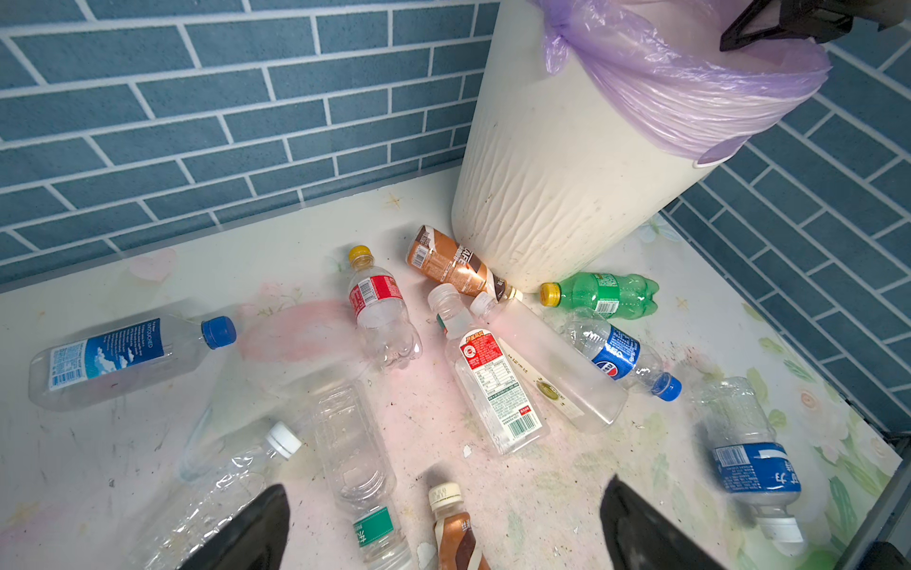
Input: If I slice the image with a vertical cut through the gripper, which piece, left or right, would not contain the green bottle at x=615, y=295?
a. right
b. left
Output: b
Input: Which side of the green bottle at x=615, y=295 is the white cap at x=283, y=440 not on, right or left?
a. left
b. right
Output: b
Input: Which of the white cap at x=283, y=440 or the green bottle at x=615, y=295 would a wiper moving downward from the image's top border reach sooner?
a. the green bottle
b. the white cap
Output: a
